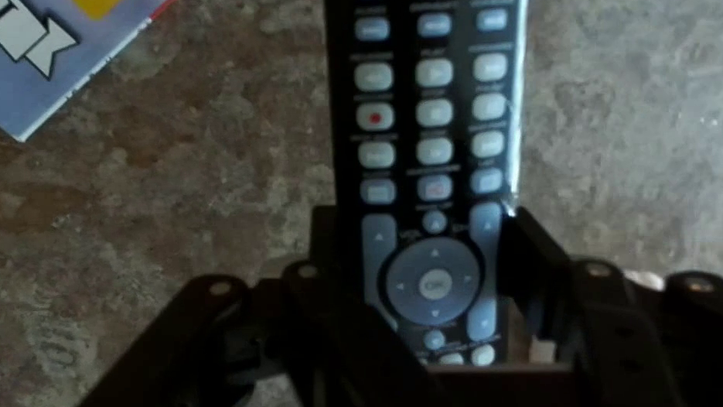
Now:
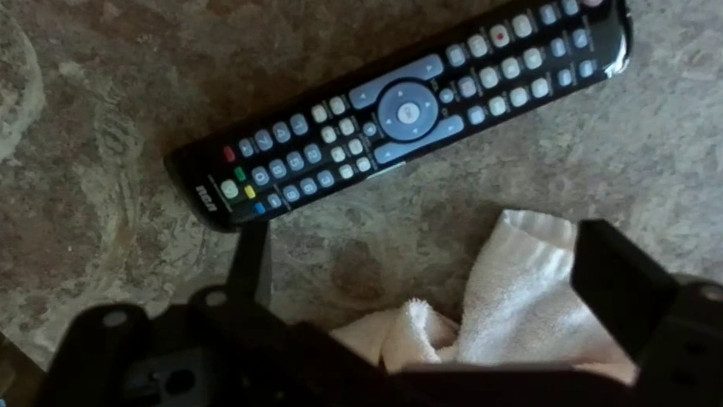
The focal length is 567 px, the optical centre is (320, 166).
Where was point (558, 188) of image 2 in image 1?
[595, 236]
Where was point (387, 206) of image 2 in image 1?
hidden
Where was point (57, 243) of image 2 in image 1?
out of view
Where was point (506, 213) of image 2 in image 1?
hidden
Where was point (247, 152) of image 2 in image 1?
hidden
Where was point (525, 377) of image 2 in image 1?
on the gripper
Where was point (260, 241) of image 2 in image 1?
on the gripper
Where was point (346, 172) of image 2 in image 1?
hidden
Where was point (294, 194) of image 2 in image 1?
hidden
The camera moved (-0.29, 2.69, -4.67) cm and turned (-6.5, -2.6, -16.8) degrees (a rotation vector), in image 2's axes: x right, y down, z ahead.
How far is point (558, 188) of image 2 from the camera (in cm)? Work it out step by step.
In image 1: (595, 236)
Lens distortion: small
Corrected for the turn = (595, 236) rotated by (6.5, 2.6, 16.8) degrees = (599, 254)
Disparity in y = 254 − 188 = 66 px
Pixels from centre = 254 − 166 = 88 px
Depth = (focal length × move down − pixels from centre × move ahead) / disparity = (567 × 2.69 − 88 × (-4.67)) / 66 = (1525.23 − (-410.96)) / 66 = 1936.19 / 66 = 29.3 cm
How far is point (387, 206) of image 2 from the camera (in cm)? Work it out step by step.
In image 1: hidden, so can't triangulate
Estimated depth ≈ 28.9 cm
